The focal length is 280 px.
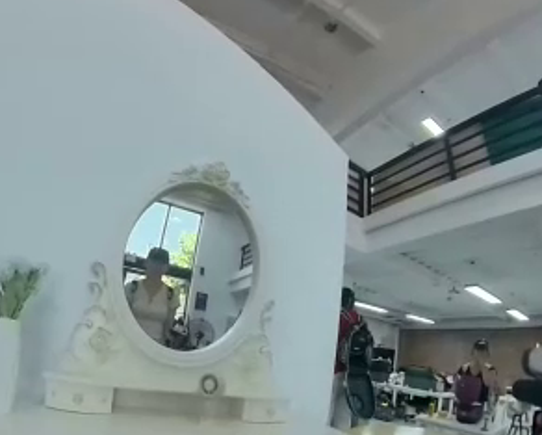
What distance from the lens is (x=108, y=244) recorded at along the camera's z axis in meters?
0.793

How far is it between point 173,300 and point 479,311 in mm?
6602

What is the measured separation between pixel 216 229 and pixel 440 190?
2.937 m

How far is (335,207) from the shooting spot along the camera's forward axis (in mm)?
1398

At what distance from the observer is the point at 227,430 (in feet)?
1.945

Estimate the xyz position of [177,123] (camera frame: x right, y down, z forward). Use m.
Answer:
(-0.353, -0.374, 1.080)

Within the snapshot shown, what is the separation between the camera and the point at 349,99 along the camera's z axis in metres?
5.480

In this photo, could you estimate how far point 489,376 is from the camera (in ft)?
6.683

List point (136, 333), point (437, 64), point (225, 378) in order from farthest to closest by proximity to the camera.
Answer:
point (437, 64), point (225, 378), point (136, 333)

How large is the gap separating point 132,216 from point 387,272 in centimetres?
445.5

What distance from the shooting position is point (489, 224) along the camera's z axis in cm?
262.7

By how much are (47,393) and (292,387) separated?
83.6 centimetres

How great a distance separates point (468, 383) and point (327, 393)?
7.051 ft

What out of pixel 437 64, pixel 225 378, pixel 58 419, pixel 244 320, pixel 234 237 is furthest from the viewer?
pixel 437 64

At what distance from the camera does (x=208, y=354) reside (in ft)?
2.665

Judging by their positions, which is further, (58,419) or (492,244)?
(492,244)

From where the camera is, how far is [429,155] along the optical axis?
3473 mm

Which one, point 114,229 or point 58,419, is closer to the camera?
point 58,419

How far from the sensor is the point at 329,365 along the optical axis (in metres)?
1.075

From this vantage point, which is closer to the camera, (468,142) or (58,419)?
(58,419)

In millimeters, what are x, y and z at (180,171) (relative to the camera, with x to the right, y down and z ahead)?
(-314, -169, 993)

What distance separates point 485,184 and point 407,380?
4.422 metres

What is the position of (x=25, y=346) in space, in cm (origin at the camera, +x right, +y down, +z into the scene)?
(-70.6, 31.9, 57.3)
